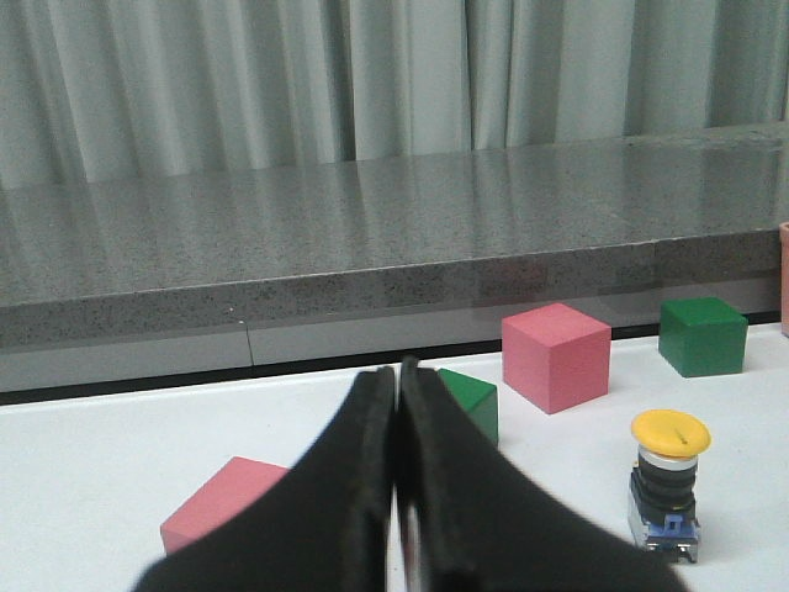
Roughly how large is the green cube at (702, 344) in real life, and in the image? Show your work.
Real size ≈ 6.7 cm
Edge pixels: (702, 297), (702, 375)
Apparent size = 375 - 297 = 78 px
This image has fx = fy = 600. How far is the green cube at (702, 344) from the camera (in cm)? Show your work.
Distance from the camera = focal length × real size / apparent size = 600 × 6.7 / 78 = 51.5 cm
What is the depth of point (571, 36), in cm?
112.4
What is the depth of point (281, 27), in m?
1.085
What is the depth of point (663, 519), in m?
0.322
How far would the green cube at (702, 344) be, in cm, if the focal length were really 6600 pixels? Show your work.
Distance from the camera = focal length × real size / apparent size = 6600 × 6.7 / 78 = 566.9 cm
